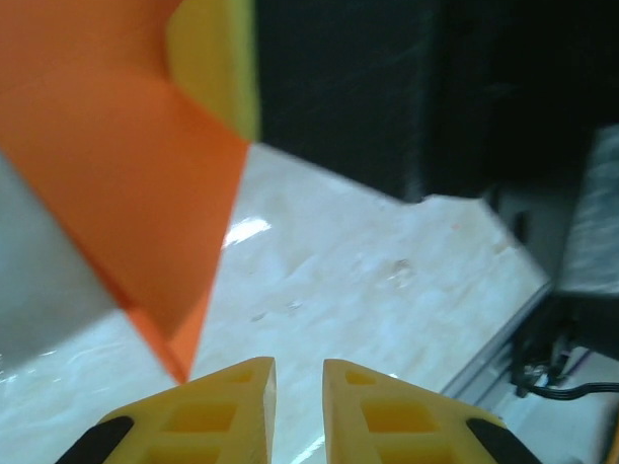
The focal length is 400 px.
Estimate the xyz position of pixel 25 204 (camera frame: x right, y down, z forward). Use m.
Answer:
(-0.065, -0.006, 0.088)

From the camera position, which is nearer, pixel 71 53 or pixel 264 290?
pixel 71 53

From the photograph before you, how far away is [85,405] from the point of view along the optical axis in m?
0.11

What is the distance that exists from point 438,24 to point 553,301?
32.9 cm

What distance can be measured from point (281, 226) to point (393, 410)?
3.08 inches

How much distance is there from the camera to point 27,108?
8.4 cm

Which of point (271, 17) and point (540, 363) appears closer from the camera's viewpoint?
point (271, 17)

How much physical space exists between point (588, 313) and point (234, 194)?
33.4 centimetres

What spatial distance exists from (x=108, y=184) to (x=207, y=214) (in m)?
0.03

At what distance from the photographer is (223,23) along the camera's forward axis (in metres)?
0.07

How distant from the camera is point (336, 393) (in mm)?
72

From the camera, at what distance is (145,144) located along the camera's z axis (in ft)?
0.33

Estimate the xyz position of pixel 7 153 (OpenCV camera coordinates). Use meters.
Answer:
(-0.066, -0.017, 0.084)

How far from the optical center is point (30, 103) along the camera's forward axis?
0.09 metres

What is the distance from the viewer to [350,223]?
0.16 meters

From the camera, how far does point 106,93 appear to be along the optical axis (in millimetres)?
93

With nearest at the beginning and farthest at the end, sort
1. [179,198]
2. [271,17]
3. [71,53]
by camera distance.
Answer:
[271,17] < [71,53] < [179,198]

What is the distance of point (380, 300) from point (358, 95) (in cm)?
13.1

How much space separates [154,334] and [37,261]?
0.127 ft

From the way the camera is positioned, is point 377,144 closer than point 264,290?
Yes

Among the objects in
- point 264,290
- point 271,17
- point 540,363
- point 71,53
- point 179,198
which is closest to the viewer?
point 271,17

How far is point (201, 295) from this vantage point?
0.12 metres

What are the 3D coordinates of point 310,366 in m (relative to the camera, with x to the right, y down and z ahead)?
(0.000, 0.055, 0.165)
